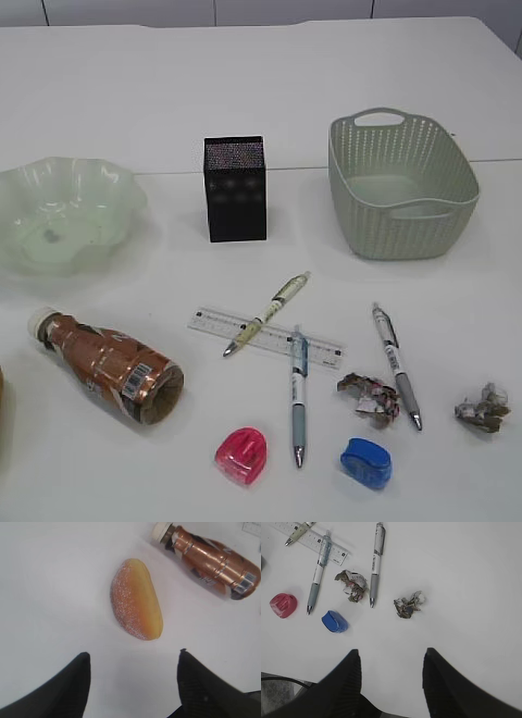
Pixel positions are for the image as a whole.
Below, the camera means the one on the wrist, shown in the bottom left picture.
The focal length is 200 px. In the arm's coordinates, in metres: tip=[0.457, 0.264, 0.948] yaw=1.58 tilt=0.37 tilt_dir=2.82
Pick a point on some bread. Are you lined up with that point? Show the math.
Bread: at (136, 599)
Going straight down, the gripper lands at: (117, 631)
Error right in the image ≈ 0.020 m
Error up in the image ≈ 0.047 m
Image right, in the arm's axes = (cos(yaw), sin(yaw)) = (cos(1.58), sin(1.58)) = (-0.009, 1.000)
Image up, in the arm's axes = (-sin(yaw), cos(yaw)) = (-1.000, -0.009)
Move = error right × image right + error up × image up = 0.020 × (-0.009, 1.000) + 0.047 × (-1.000, -0.009) = (-0.047, 0.020) m
Target = tip + move = (0.457, 0.264) + (-0.047, 0.020) = (0.410, 0.284) m
Length of the move = √((-0.047)² + 0.020²) = 0.051 m
Lined up (within 0.02 m)? 0.051 ≥ 0.02, so no
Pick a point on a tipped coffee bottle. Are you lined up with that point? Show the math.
Tipped coffee bottle: at (212, 560)
Going straight down, the gripper lands at: (117, 631)
Error right in the image ≈ 0.125 m
Error up in the image ≈ 0.102 m
Image right, in the arm's axes = (cos(yaw), sin(yaw)) = (cos(1.58), sin(1.58)) = (-0.009, 1.000)
Image up, in the arm's axes = (-sin(yaw), cos(yaw)) = (-1.000, -0.009)
Move = error right × image right + error up × image up = 0.125 × (-0.009, 1.000) + 0.102 × (-1.000, -0.009) = (-0.103, 0.124) m
Target = tip + move = (0.457, 0.264) + (-0.103, 0.124) = (0.354, 0.388) m
Length of the move = √((-0.103)² + 0.124²) = 0.161 m
Lined up (within 0.02 m)? 0.161 ≥ 0.02, so no
